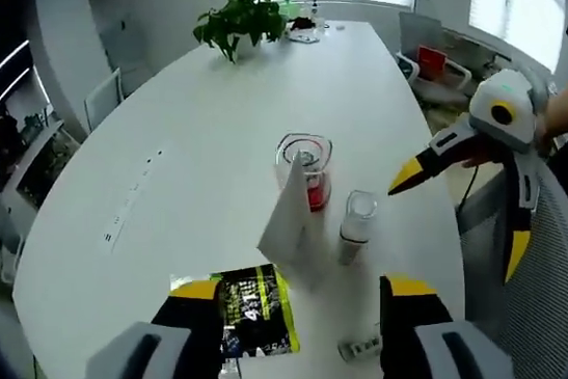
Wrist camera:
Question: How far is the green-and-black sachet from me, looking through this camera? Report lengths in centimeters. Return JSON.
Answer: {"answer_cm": 22.6}

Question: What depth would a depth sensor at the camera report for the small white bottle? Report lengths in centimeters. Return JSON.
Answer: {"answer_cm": 18.0}

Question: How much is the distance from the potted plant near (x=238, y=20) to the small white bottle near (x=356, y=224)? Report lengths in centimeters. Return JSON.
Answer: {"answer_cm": 80.1}

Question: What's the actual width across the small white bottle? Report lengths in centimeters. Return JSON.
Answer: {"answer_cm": 2.3}

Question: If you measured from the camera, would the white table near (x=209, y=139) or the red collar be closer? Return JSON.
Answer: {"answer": "red collar"}

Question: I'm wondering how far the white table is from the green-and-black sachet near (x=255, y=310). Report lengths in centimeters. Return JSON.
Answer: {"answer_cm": 36.3}

